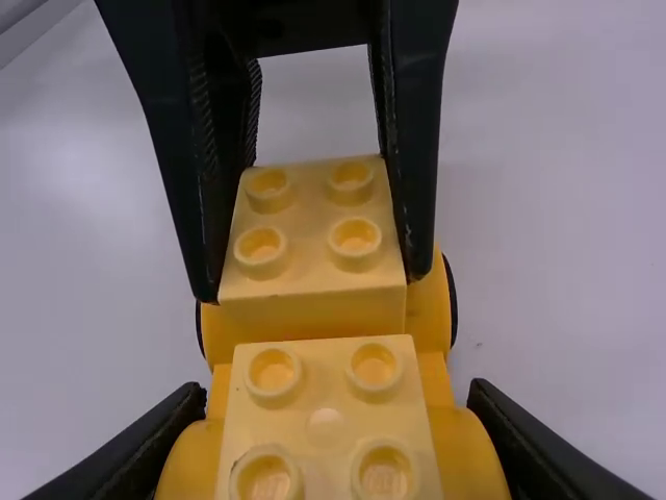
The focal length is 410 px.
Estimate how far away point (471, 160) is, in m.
0.175
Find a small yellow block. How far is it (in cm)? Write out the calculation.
Position in the image: (327, 422)
Endpoints: (226, 417), (427, 417)
Size in the image = 427 − 226 = 201 px
Physical size ≈ 3.0 cm
Depth = focal length × physical size / size in the image = 410 × 3.0 / 201 = 6.1 cm
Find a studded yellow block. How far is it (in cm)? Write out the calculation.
Position in the image: (313, 271)
Endpoints: (224, 266), (398, 248)
Size in the image = √((398 − 224)² + (266 − 248)²) = 175 px
Physical size ≈ 3.4 cm
Depth = focal length × physical size / size in the image = 410 × 3.4 / 175 = 8.0 cm
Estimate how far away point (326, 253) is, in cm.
7.7
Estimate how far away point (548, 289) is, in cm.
12.8
